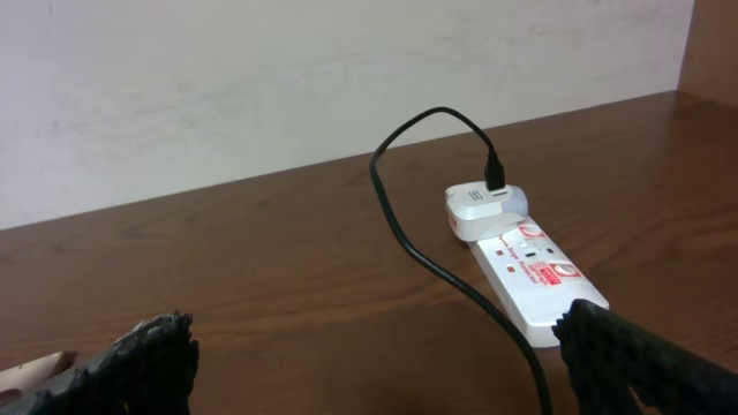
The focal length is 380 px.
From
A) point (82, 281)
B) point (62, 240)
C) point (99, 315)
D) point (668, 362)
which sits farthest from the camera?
point (62, 240)

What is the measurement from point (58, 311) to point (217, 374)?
24.5 centimetres

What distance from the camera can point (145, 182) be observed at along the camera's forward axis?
609mm

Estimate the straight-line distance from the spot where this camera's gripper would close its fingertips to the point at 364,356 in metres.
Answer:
0.207

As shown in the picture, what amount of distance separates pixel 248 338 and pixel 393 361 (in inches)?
5.16

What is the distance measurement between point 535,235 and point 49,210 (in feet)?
2.423

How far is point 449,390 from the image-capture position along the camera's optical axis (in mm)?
251

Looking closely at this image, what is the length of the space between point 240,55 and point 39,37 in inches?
10.35

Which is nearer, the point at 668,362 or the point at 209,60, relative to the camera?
the point at 668,362

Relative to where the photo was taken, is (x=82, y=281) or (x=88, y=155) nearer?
(x=82, y=281)

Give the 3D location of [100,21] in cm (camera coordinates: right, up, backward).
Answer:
(-35.5, 24.8, -49.7)

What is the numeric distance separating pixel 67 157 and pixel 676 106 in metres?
0.938

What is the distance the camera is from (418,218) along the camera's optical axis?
0.432m

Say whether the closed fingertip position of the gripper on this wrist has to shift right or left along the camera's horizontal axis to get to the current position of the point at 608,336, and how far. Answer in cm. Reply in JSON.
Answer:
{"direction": "right", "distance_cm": 4.9}

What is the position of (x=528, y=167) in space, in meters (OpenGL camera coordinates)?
(0.213, 0.050, -0.485)

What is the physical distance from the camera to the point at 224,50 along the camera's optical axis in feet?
1.724

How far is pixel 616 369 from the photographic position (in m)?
0.071

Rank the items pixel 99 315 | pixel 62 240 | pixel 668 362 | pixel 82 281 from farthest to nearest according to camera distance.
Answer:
pixel 62 240, pixel 82 281, pixel 99 315, pixel 668 362

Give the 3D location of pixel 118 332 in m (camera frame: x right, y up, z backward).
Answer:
(-0.241, -0.124, -0.361)

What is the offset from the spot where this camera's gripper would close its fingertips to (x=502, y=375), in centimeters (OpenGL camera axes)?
(9.3, -8.0, -15.8)

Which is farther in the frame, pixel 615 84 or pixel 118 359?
pixel 615 84

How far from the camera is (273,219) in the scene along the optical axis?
19.35 inches

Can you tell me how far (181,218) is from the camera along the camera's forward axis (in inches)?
21.37

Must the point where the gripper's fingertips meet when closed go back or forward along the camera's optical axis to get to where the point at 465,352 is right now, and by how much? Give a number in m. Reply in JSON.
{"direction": "forward", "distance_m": 0.179}

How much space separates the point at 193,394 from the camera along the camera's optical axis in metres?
0.285

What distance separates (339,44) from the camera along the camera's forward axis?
536 millimetres

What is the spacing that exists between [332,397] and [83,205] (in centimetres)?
59.0
